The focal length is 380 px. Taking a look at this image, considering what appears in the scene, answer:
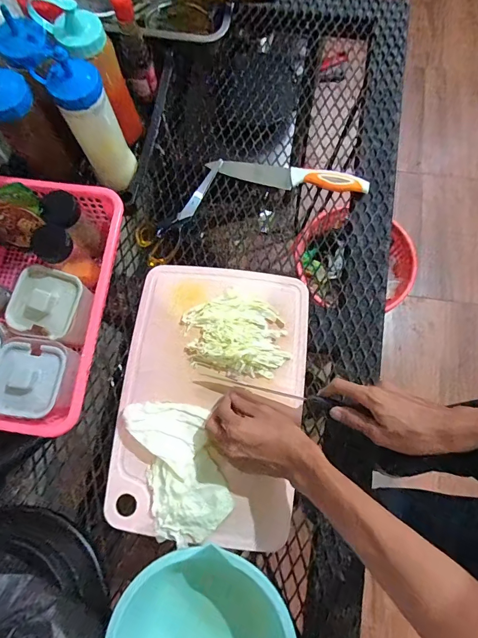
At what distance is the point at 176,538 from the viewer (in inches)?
18.46

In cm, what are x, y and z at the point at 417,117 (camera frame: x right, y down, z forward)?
(71.6, -80.7, 152.5)

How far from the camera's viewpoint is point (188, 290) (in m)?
0.536

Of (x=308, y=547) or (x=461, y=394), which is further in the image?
(x=461, y=394)

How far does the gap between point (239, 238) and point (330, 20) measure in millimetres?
440

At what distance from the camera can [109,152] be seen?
0.523m

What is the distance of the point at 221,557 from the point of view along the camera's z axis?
399 mm

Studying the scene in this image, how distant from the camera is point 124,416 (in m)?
0.495

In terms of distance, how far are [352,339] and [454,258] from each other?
117.2 centimetres

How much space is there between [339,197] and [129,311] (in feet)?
1.173

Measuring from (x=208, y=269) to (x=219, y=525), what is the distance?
0.332 meters

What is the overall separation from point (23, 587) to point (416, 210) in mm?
1568

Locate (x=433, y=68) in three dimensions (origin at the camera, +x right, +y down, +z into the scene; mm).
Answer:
(792, -1022, 1549)

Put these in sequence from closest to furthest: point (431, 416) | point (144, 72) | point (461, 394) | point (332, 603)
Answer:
point (431, 416) < point (332, 603) < point (144, 72) < point (461, 394)

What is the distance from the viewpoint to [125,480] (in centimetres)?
49.0

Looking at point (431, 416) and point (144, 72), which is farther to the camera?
point (144, 72)

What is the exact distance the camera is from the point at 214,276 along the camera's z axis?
21.10 inches

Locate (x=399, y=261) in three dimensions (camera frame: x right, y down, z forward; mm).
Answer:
(463, -166, 1098)

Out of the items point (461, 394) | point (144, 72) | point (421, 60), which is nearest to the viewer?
point (144, 72)

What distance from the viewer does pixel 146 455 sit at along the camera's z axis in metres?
0.490

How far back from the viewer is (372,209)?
1.881 feet

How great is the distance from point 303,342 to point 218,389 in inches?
5.19

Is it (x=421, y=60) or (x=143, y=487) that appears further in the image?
(x=421, y=60)
